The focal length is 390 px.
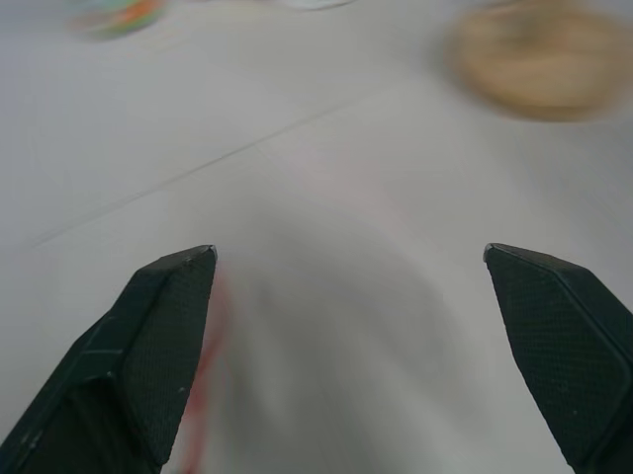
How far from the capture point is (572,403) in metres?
0.067

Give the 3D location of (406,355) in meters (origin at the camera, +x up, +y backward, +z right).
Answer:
(-0.047, -0.157, 0.036)

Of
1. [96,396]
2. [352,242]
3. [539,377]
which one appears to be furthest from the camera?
[352,242]

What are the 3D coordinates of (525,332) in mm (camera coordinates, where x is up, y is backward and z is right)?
(-20, -82, 44)

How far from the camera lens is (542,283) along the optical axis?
0.076 meters

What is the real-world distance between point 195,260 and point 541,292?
0.072 meters

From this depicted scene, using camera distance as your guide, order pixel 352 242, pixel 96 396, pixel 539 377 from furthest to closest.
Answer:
pixel 352 242, pixel 539 377, pixel 96 396

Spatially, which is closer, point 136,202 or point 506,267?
point 506,267

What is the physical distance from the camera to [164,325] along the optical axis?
6.9 cm

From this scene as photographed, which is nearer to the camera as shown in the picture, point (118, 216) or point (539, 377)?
point (539, 377)

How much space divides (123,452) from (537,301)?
8.0 cm

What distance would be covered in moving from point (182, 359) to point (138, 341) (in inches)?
0.68

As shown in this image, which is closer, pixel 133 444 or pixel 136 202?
pixel 133 444

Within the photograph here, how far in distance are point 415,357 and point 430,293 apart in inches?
1.19

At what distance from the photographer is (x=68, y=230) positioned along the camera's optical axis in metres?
0.222

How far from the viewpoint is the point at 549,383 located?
0.074 metres

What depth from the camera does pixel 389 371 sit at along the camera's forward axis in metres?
0.155

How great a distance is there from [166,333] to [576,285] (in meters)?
0.074

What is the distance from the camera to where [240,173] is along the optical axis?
236mm

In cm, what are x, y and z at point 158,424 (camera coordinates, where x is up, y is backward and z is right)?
(-3.2, -6.7, -2.7)

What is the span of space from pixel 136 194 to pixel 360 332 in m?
0.158

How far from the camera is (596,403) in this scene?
61 millimetres

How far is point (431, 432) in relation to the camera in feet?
0.435
